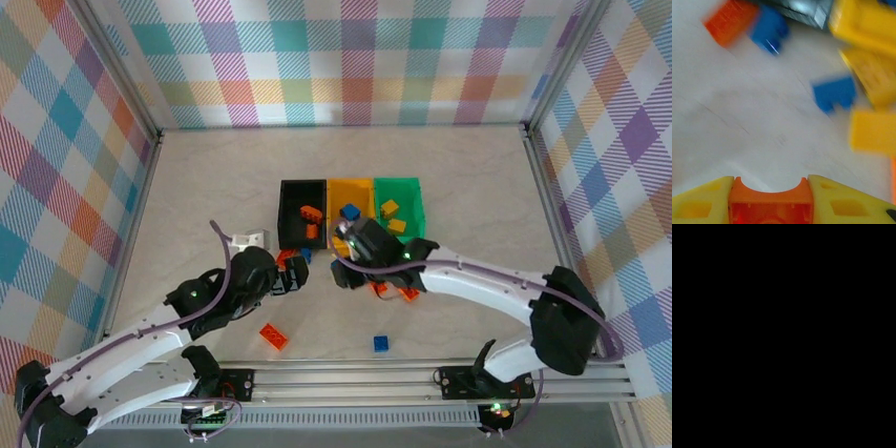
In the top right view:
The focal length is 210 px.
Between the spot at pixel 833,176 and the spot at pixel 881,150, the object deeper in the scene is the spot at pixel 833,176.
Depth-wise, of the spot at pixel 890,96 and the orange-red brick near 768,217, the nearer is the orange-red brick near 768,217.
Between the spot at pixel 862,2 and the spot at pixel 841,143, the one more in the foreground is the spot at pixel 862,2.
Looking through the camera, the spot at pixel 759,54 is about 22.1 cm away.
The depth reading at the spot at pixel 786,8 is 18.3 cm.
